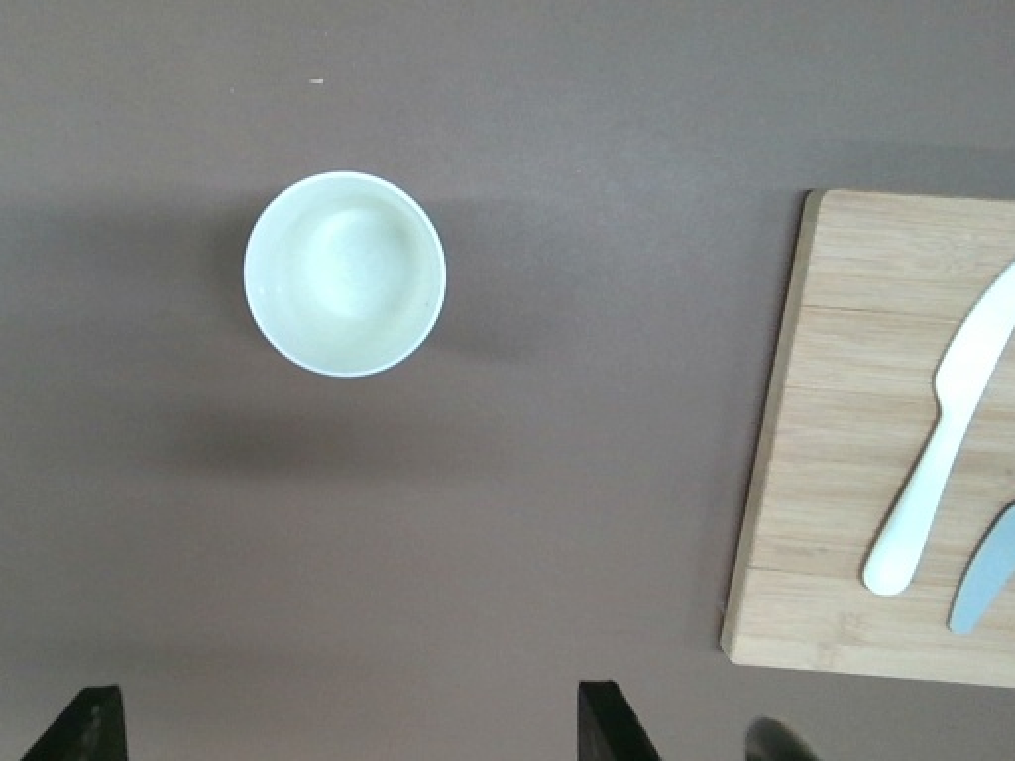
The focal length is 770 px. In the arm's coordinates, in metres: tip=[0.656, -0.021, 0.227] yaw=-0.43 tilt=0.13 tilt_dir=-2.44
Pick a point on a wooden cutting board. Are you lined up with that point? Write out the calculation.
Wooden cutting board: pixel (871, 434)
Spot straight below the gripper: (399, 430)
Error right in the picture ≈ 0.224 m
Error up in the picture ≈ 0.001 m
Picture right, in the arm's axes = (cos(yaw), sin(yaw)) = (cos(-0.43), sin(-0.43)) = (0.909, -0.417)
Picture up, in the arm's axes = (-sin(yaw), cos(yaw)) = (0.417, 0.909)
Move = error right × picture right + error up × picture up = 0.224 × (0.909, -0.417) + 0.001 × (0.417, 0.909) = (0.204, -0.092) m
New position = tip + move = (0.656, -0.021) + (0.204, -0.092) = (0.860, -0.113) m
Distance to move = √(0.204² + (-0.092)²) = 0.224 m
Lined up (within 0.02 m)? 0.224 ≥ 0.02, so no
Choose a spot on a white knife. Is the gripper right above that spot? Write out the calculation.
White knife: pixel (952, 423)
Spot straight below the gripper: (399, 430)
Error right in the picture ≈ 0.260 m
Error up in the picture ≈ 0.008 m
Picture right, in the arm's axes = (cos(yaw), sin(yaw)) = (cos(-0.43), sin(-0.43)) = (0.909, -0.417)
Picture up, in the arm's axes = (-sin(yaw), cos(yaw)) = (0.417, 0.909)
Move = error right × picture right + error up × picture up = 0.260 × (0.909, -0.417) + 0.008 × (0.417, 0.909) = (0.240, -0.101) m
New position = tip + move = (0.656, -0.021) + (0.240, -0.101) = (0.896, -0.122) m
Distance to move = √(0.240² + (-0.101)²) = 0.260 m
Lined up (within 0.02 m)? 0.260 ≥ 0.02, so no
